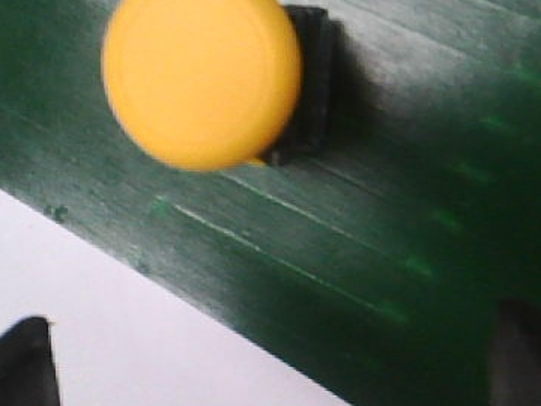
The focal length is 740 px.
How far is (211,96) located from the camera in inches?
5.30

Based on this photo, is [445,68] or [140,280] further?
[140,280]

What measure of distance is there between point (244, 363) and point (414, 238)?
116 millimetres

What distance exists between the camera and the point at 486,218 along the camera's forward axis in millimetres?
200

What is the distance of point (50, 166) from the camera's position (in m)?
0.226

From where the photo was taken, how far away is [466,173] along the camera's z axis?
0.653 ft

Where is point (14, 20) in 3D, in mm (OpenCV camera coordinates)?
(-78, -55, 223)

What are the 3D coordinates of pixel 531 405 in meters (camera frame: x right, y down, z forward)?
(0.036, 0.027, 0.103)

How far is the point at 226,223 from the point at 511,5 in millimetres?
98

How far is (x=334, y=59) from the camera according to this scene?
0.203m

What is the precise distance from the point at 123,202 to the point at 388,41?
0.091 metres

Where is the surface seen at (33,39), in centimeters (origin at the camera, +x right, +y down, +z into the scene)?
(-7.2, -4.9, 22.2)

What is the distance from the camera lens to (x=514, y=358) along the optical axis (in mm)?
108

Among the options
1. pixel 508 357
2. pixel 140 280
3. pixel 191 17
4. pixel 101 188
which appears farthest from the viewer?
pixel 140 280

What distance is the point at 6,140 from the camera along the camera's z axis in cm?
22.8

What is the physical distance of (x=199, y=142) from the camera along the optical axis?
13.6 centimetres

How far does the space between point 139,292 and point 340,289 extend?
116mm

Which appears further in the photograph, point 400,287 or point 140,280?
point 140,280

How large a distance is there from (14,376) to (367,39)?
136 mm

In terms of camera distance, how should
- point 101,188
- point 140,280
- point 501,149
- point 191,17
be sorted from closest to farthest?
point 191,17 → point 501,149 → point 101,188 → point 140,280

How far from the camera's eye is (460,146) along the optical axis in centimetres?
19.8

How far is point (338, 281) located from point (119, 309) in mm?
124

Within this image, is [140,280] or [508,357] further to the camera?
[140,280]
